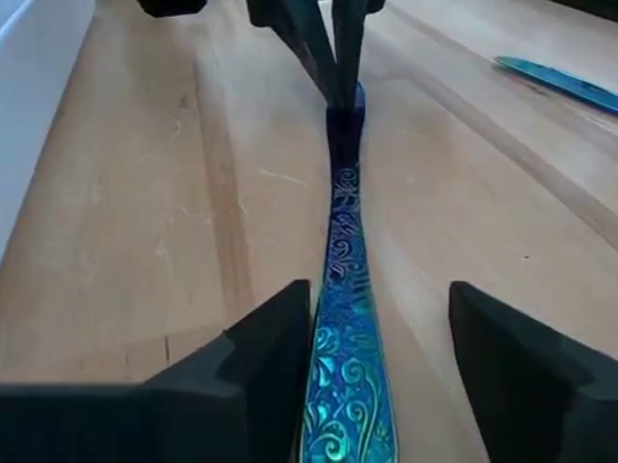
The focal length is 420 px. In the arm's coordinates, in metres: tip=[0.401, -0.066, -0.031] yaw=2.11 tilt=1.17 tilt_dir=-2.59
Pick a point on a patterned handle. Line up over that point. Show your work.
Patterned handle: pixel (347, 323)
Spot straight below the gripper: (381, 305)
Gap right in the picture ≈ -0.008 m
Gap up in the picture ≈ -0.013 m
Picture right, in the arm's axes = (cos(yaw), sin(yaw)) = (cos(2.11), sin(2.11)) = (-0.513, 0.858)
Picture up, in the arm's axes = (-sin(yaw), cos(yaw)) = (-0.858, -0.513)
Move = gap right · picture right + gap up · picture up = -0.008 · (-0.513, 0.858) + (-0.013) · (-0.858, -0.513) = (0.015, 0.000) m
New position = tip + move = (0.401, -0.066) + (0.015, 0.000) = (0.416, -0.066) m
Distance to move = √(0.015² + 0.000²) = 0.015 m
Lined up already (within 0.02 m)? 0.015 < 0.02, so yes
